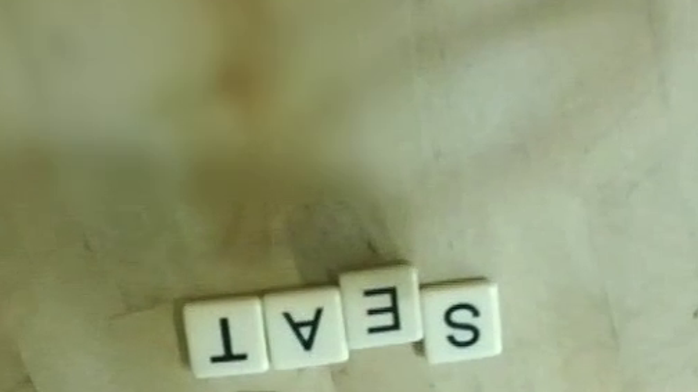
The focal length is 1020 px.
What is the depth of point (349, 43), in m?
0.227
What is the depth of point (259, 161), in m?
0.234
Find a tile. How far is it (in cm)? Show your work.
Location: (302, 312)
Edges: (266, 333), (343, 323)
Apparent size = sqrt((343 - 266)^2 + (333 - 323)^2) = 78 px
Actual size ≈ 1.9 cm
Distance = focal length * actual size / apparent size = 1020 * 1.9 / 78 = 24.8 cm
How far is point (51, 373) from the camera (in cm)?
24.7
